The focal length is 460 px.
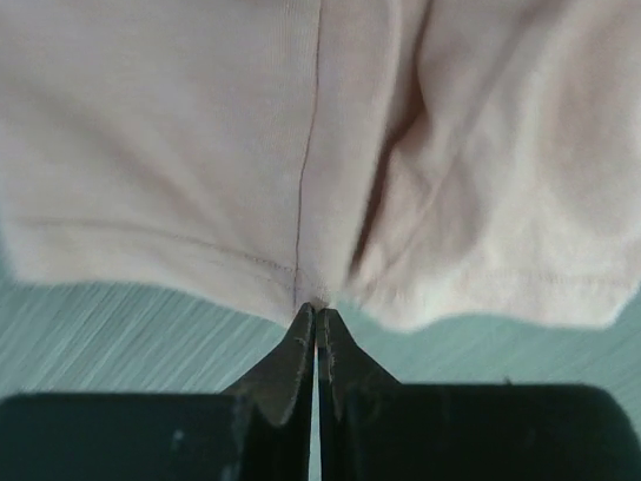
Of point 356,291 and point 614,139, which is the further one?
point 356,291

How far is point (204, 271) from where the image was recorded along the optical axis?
175mm

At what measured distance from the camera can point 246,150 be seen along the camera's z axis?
0.495 ft

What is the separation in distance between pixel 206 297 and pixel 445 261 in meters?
0.093

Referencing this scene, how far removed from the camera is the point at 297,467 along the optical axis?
0.169ft

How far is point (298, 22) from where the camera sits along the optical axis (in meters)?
0.131

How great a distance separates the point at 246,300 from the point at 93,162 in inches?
2.89

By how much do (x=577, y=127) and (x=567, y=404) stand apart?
0.133 meters

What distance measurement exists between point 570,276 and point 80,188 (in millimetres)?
182

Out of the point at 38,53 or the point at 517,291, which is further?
the point at 517,291

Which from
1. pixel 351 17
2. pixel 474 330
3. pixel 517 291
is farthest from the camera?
pixel 474 330

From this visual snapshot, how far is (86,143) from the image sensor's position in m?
0.146

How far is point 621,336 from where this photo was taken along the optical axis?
0.717 ft

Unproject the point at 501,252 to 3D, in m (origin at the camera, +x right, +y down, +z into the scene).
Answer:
(0.067, 0.005, 0.169)

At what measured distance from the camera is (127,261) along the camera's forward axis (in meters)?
0.170

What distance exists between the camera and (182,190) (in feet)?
0.514

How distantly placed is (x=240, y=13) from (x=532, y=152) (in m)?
0.096

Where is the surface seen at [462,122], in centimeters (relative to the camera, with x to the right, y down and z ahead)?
(4.2, -3.5, 13.7)

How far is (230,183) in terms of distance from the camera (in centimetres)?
15.6

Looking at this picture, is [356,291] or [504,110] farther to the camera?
[356,291]

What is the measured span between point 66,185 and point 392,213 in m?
0.108

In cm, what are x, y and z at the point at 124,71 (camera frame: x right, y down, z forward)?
(-5.7, -4.9, 13.6)

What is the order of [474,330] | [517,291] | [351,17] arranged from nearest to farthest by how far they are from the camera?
[351,17] → [517,291] → [474,330]
